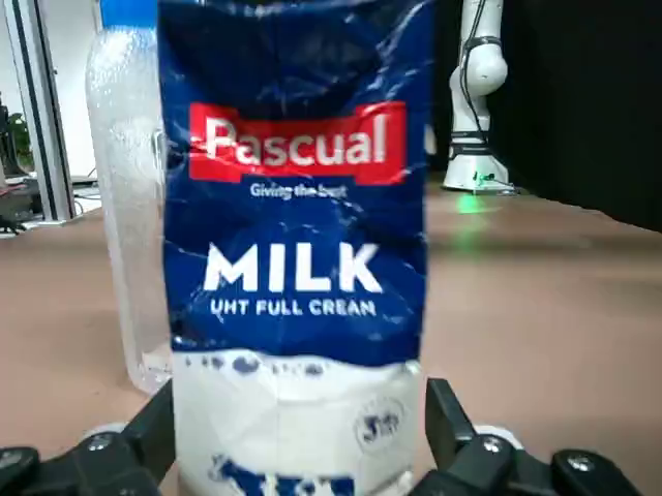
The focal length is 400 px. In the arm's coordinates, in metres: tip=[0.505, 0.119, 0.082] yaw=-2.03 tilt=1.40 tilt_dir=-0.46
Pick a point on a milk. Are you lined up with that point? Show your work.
Milk: at (295, 249)
Spot straight below the gripper: below the image
Gap right in the image ≈ 0.001 m
Gap up in the image ≈ -0.049 m (measured parallel to the ground, though from here the point appears above the landing spot)
Image right, in the arm's axes = (cos(yaw), sin(yaw)) = (cos(-2.03), sin(-2.03)) = (-0.443, -0.896)
Image up, in the arm's axes = (-sin(yaw), cos(yaw)) = (0.896, -0.443)
Move = gap right × image right + gap up × image up = 0.001 × (-0.443, -0.896) + (-0.049) × (0.896, -0.443) = (-0.044, 0.021) m
Target = tip + move = (0.505, 0.119) + (-0.044, 0.021) = (0.461, 0.140) m
Distance to move = √((-0.044)² + 0.021²) = 0.049 m
Lined up (within 0.02 m)? 0.049 ≥ 0.02, so no
